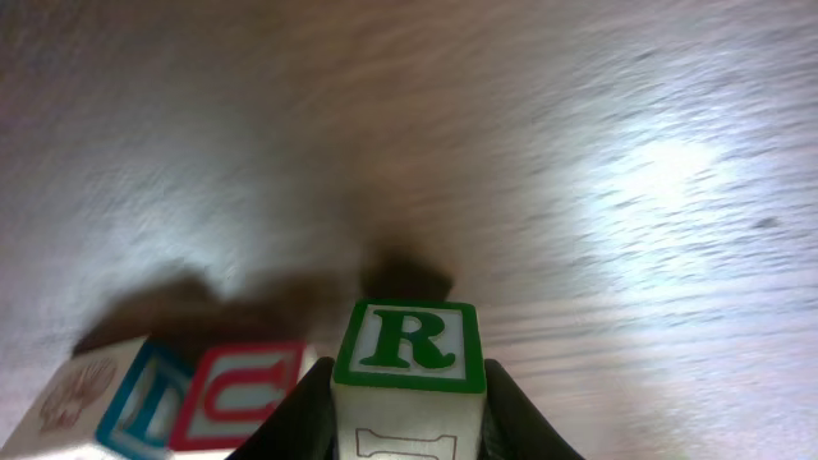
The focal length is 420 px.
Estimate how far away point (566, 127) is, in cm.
7.9
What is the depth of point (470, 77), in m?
0.073
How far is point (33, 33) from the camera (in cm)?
6.7
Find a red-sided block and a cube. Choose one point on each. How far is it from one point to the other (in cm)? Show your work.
Red-sided block: pixel (248, 372), depth ≈ 10.5 cm
Cube: pixel (410, 371), depth ≈ 7.9 cm
Offset across the image ≈ 4.2 cm
Depth offset = 10.5 - 7.9 = 2.6 cm
Distance = sqrt(offset across the image^2 + depth offset^2) = sqrt(4.2^2 + 2.6^2) = 4.9 cm
